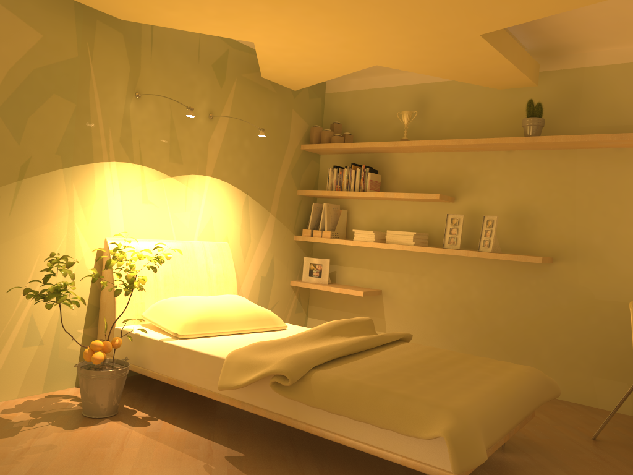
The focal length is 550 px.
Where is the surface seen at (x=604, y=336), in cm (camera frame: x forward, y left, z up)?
(365, -191, -66)

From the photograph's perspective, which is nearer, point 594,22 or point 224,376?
point 224,376

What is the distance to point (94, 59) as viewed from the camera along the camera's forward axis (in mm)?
3190

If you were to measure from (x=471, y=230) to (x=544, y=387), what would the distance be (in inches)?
66.8

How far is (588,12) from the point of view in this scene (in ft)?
10.3

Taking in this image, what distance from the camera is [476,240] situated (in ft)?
13.7

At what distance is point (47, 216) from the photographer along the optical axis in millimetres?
3034

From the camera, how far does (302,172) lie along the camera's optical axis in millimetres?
4863

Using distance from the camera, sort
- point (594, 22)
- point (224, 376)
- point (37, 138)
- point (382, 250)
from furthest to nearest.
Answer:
point (382, 250) > point (594, 22) > point (37, 138) > point (224, 376)

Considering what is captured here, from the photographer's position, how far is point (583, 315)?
147 inches

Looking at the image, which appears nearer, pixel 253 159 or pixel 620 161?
pixel 620 161

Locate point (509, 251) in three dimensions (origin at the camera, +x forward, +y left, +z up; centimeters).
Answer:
(403, -142, -10)

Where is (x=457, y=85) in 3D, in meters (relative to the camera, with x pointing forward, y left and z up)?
(4.31, -1.11, 1.20)

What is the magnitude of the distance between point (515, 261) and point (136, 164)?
8.93 feet

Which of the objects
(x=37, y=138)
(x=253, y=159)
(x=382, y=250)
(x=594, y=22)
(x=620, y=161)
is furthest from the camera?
(x=382, y=250)

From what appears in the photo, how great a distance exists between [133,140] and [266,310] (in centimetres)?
136

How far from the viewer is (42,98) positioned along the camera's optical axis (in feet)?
9.73

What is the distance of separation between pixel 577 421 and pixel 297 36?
9.37 ft

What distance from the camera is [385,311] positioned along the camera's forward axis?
15.1 feet

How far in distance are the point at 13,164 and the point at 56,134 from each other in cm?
30

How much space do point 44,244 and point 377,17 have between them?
2.17 meters

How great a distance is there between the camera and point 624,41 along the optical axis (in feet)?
11.6

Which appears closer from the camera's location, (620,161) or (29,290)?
(29,290)
